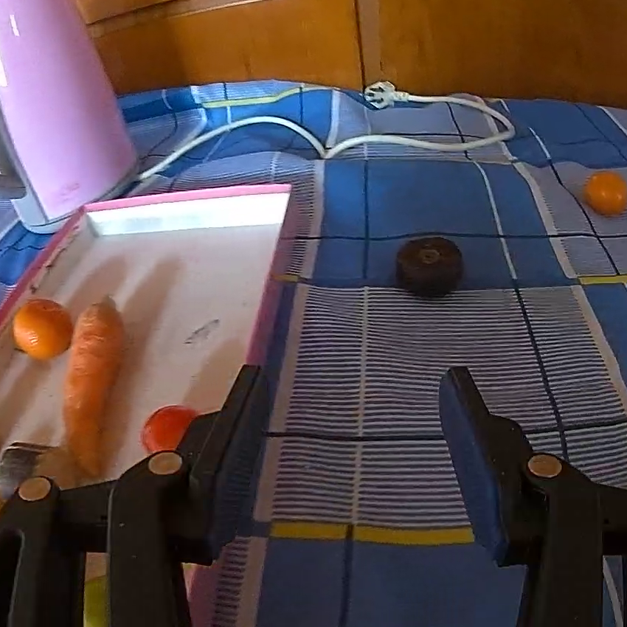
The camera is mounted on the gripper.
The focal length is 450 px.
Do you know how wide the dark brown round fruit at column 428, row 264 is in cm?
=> The dark brown round fruit at column 428, row 264: about 3.9cm.
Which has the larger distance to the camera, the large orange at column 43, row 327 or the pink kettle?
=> The pink kettle, by depth.
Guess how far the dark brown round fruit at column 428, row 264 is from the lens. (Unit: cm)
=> Depth: 25.9cm.
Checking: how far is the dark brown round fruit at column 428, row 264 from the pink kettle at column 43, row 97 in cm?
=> approx 33.2cm
